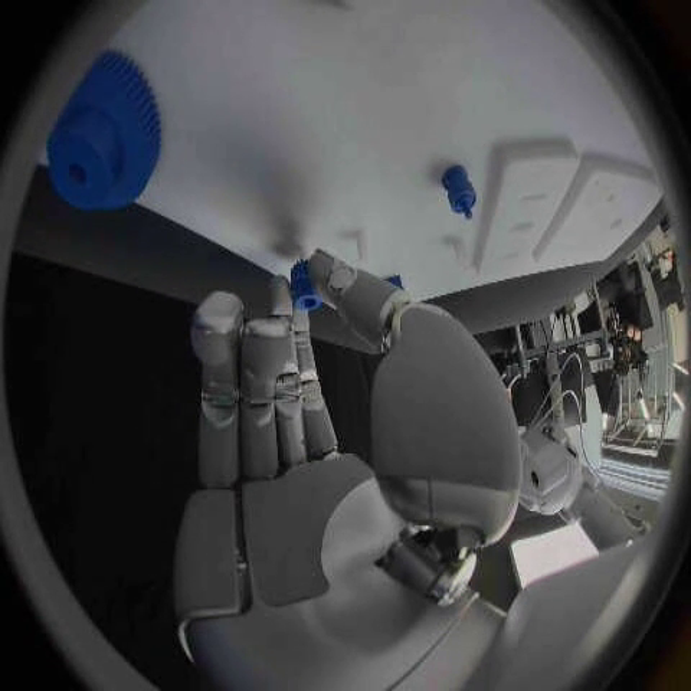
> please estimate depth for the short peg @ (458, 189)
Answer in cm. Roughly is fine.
Its depth is about 7cm.
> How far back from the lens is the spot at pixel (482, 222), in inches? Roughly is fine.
That's 4in.
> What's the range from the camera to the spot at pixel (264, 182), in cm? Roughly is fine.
Looks like 8cm.
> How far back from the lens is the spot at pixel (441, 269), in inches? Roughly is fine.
Its depth is about 6in.
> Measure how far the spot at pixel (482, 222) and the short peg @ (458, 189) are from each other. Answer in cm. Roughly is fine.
It's about 5cm.
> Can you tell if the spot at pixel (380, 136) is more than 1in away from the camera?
yes
